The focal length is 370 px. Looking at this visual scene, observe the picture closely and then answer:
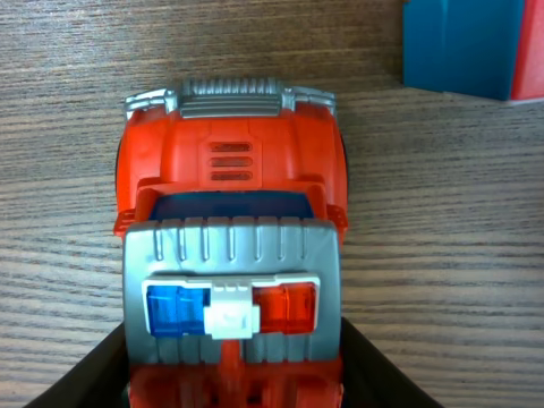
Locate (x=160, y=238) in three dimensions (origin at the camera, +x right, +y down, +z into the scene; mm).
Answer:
(-22, 7, 69)

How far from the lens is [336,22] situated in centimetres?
11.2

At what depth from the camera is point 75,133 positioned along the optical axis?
116 mm

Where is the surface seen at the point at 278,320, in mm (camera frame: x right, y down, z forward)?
(1, 23, 73)

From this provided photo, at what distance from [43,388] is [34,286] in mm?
55

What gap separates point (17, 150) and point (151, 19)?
6.3 centimetres

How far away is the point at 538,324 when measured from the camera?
0.163 meters

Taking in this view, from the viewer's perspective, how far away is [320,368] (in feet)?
0.247

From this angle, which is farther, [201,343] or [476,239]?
[476,239]

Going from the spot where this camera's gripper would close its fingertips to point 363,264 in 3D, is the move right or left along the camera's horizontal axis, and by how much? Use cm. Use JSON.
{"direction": "right", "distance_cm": 4.4}

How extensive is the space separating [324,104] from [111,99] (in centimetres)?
6.9

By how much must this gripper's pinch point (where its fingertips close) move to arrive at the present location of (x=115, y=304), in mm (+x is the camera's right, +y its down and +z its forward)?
(-53, 6, 47)

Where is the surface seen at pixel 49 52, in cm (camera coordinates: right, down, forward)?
(-6.8, -4.7, 10.7)

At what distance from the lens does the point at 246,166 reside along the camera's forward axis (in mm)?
79

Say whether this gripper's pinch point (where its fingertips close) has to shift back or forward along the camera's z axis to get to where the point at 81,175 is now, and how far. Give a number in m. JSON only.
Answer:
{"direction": "forward", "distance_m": 0.027}

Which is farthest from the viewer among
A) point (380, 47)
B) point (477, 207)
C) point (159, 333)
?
point (477, 207)

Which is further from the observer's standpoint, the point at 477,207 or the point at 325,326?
the point at 477,207

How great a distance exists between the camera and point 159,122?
0.080 meters

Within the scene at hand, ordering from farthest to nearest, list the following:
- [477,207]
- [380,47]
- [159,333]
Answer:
1. [477,207]
2. [380,47]
3. [159,333]

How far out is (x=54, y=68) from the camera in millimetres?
108

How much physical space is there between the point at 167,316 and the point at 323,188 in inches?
1.65

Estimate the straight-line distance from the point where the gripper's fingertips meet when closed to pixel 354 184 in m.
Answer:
0.067

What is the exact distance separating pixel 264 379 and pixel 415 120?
9.5 centimetres

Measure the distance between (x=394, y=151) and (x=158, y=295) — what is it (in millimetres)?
94

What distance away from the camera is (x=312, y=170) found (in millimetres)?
82

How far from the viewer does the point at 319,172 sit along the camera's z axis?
0.270 ft

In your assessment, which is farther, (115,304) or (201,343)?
(115,304)
